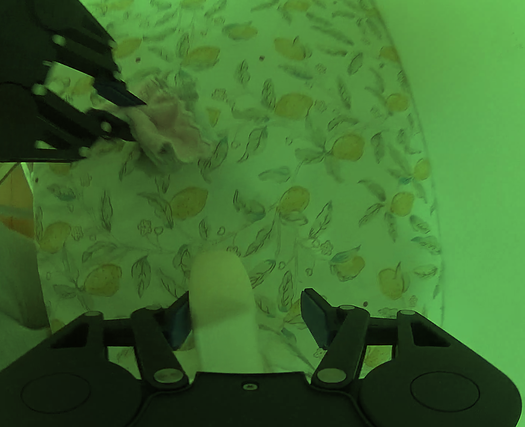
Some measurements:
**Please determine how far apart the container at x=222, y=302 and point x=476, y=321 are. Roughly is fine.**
About 32 centimeters.

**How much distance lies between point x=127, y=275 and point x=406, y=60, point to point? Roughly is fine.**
About 45 centimeters, straight-line.

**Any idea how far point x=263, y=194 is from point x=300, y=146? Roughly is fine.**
My estimate is 7 centimeters.

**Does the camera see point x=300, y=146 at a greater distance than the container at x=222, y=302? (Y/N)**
Y

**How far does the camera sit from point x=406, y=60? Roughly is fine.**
Somewhere near 32 centimeters.

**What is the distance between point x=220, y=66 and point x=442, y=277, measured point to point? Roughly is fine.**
approx 38 centimeters

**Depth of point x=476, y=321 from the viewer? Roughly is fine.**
Point x=476, y=321 sits about 24 centimeters away.

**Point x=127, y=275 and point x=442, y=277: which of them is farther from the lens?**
Point x=442, y=277 is deeper.

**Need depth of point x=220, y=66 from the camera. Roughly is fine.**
Close to 28 centimeters.

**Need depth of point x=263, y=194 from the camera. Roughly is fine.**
It's 27 centimeters away.

